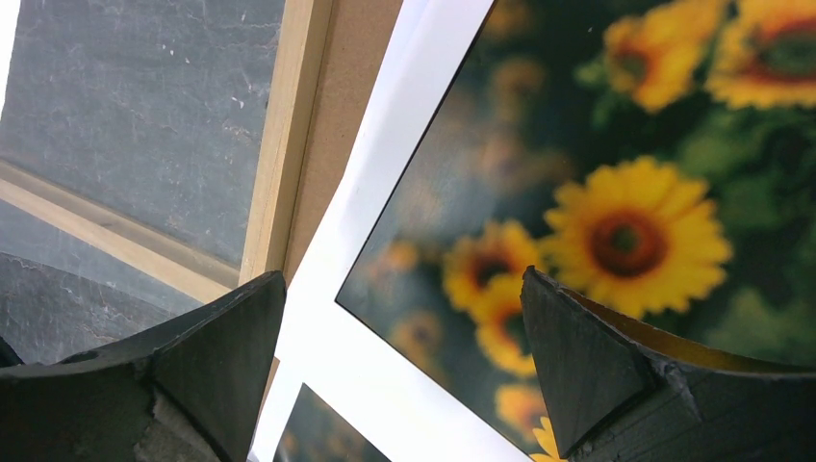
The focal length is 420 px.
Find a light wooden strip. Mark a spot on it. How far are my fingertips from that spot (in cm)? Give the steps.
Where the fingertips would meet: at (401, 279), depth ≈ 15.0 cm
Light wooden strip: at (188, 269), depth ≈ 22.6 cm
Forward = object depth - fingertip depth = 22.6 - 15.0 = 7.6 cm
Right of the fingertips ≈ -11.7 cm
Down from the fingertips ≈ 0.4 cm
Total distance = √(forward² + right² + down²) = √(7.6² + (-11.7)² + 0.4²) = 14.0 cm
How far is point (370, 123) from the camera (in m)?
0.183
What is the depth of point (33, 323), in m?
0.328
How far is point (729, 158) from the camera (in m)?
0.133
